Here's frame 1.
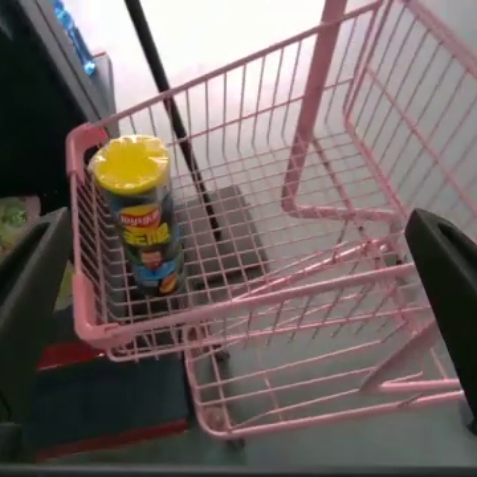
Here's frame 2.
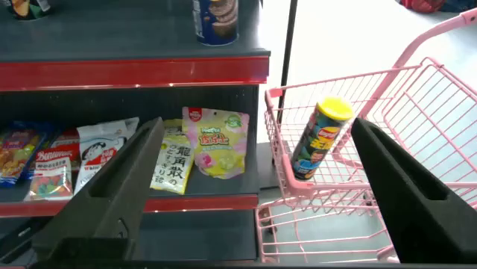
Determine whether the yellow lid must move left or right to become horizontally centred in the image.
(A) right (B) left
(B)

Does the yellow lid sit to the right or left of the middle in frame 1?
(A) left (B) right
(A)

